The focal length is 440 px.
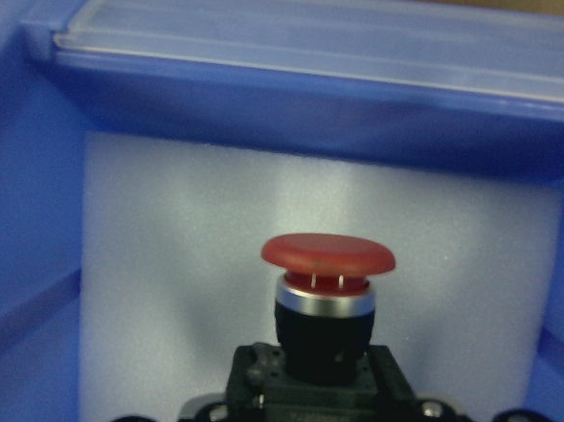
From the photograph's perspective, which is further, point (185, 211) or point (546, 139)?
point (185, 211)

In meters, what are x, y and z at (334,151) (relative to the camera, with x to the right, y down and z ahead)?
(0.019, -0.021, 0.157)

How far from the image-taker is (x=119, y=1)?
12.7 centimetres

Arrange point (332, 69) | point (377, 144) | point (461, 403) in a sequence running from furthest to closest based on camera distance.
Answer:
1. point (461, 403)
2. point (377, 144)
3. point (332, 69)

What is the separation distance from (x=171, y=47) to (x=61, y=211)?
0.232 ft

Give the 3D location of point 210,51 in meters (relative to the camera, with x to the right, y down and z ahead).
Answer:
(-0.020, -0.044, 0.121)

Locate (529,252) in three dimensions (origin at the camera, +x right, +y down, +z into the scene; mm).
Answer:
(90, 15, 162)

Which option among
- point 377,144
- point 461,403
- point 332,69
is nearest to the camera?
point 332,69

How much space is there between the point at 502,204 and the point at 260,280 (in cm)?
9.3

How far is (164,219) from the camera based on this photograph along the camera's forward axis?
0.168 metres

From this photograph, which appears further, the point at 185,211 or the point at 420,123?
the point at 185,211

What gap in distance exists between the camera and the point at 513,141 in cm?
13.5

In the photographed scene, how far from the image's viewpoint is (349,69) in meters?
0.121

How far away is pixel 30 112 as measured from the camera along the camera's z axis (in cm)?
12.7

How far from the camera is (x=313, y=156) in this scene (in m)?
0.161

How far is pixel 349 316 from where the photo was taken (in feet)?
0.415

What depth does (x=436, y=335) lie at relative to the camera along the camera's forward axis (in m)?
0.170

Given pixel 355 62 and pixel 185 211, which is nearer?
pixel 355 62

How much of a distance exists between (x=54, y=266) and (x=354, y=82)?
0.383ft

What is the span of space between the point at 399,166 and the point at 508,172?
38mm

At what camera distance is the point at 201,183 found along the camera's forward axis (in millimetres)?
165

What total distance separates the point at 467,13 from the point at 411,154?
46 millimetres

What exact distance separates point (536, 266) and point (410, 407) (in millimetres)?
82
